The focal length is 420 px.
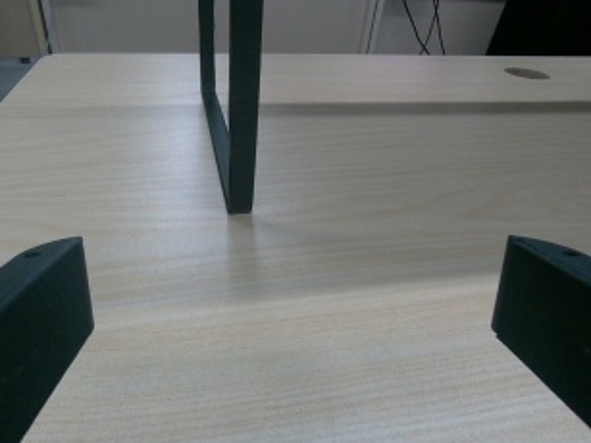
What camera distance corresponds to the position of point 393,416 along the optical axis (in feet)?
0.415

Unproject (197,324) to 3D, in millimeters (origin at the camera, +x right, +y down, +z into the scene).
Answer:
(-35, 36, 144)

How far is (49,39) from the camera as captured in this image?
134.1 centimetres

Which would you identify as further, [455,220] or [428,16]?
[428,16]

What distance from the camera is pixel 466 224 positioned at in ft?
0.711

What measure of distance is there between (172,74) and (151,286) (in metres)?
0.270

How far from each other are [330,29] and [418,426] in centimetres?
165.8

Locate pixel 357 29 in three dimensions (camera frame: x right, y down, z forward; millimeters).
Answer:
(231, -730, 1613)

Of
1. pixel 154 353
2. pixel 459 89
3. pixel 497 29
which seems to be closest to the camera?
pixel 154 353

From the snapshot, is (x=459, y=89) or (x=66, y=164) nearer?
(x=66, y=164)

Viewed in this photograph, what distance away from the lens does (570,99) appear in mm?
410

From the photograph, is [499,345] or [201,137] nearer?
[499,345]

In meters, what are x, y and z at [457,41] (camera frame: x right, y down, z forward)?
(0.644, -0.723, 1.735)

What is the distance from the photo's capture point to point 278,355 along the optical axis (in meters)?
0.139

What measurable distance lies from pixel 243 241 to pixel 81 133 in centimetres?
14.7

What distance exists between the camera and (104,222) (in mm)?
184

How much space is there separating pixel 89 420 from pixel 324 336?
0.256ft

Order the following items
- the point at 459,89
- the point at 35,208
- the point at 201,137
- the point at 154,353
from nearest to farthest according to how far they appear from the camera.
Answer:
1. the point at 154,353
2. the point at 35,208
3. the point at 201,137
4. the point at 459,89

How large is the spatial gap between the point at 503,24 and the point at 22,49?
161.9cm

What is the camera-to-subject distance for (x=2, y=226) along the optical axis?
6.82 inches

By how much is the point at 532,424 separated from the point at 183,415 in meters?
0.103

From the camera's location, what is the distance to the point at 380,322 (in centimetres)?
15.6

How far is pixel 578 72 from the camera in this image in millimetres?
496
